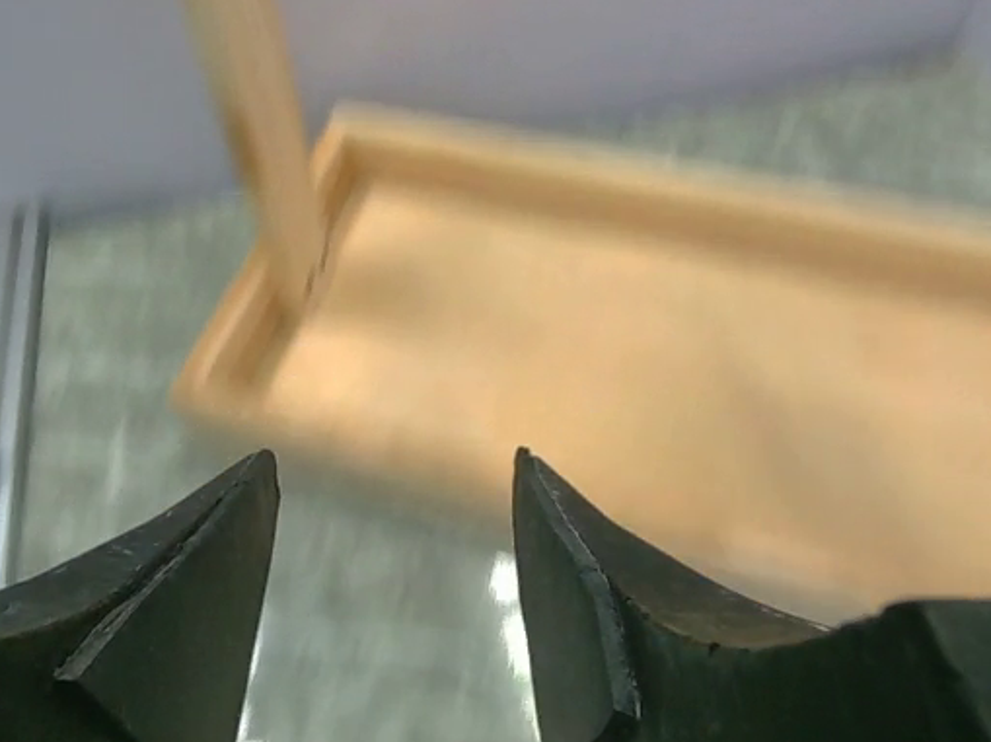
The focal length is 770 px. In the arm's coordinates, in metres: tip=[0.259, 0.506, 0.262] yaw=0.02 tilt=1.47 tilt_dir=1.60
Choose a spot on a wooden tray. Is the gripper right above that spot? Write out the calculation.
Wooden tray: at (657, 363)
Spot straight below the gripper: (446, 715)
Gap right in the image: about 0.125 m
Gap up in the image: about 0.188 m
Image right, in the arm's axes = (cos(yaw), sin(yaw)) = (cos(0.02), sin(0.02)) = (1.000, 0.020)
Image up, in the arm's axes = (-sin(yaw), cos(yaw)) = (-0.020, 1.000)
Move = gap right * image right + gap up * image up = 0.125 * (1.000, 0.020) + 0.188 * (-0.020, 1.000) = (0.121, 0.191) m
New position = tip + move = (0.259, 0.506) + (0.121, 0.191) = (0.380, 0.697) m
Length of the move = sqrt(0.121^2 + 0.191^2) = 0.226 m
Lined up (within 0.02 m)? 0.226 >= 0.02, so no
